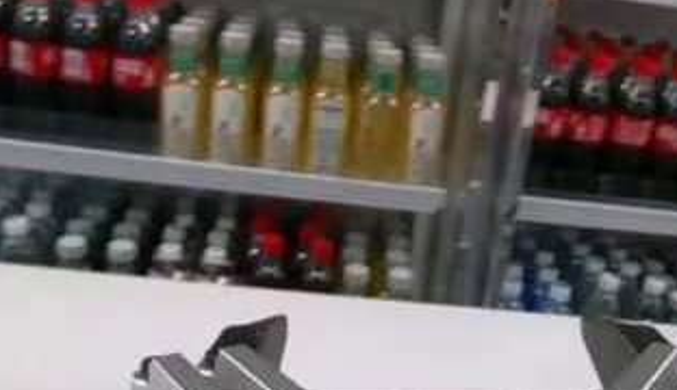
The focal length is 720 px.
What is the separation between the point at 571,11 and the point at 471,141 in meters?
0.52

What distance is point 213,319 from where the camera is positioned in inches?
19.93

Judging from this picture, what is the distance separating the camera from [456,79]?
1068mm

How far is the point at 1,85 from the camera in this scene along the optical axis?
1044 mm

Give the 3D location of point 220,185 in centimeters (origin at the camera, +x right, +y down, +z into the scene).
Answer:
(-17.0, -1.6, 106.9)

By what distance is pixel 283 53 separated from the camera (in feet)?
3.42

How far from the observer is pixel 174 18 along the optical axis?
1.10 metres

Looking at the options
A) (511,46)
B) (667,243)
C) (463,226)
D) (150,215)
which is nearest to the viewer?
(511,46)

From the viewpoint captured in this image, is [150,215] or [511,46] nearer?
[511,46]

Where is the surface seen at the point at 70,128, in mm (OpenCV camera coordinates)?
(-385, -97, 1065)

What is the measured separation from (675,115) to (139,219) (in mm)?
883

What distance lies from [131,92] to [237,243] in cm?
30.5

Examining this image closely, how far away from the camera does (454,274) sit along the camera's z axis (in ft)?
3.45

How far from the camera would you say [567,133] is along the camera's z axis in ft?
3.56

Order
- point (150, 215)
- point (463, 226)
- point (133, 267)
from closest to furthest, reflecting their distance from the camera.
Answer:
point (463, 226)
point (133, 267)
point (150, 215)

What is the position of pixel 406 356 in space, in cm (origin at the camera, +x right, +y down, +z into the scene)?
(4.8, 10.9, 49.3)

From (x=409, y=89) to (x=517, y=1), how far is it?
23.9 cm

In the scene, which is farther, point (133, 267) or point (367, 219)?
point (367, 219)

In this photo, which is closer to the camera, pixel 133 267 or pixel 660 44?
pixel 133 267

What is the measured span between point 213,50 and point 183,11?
13.7 centimetres

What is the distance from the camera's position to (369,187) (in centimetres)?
107.2

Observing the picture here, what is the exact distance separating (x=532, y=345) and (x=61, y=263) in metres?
0.82

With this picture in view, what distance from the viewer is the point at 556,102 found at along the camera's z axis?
1.07 metres
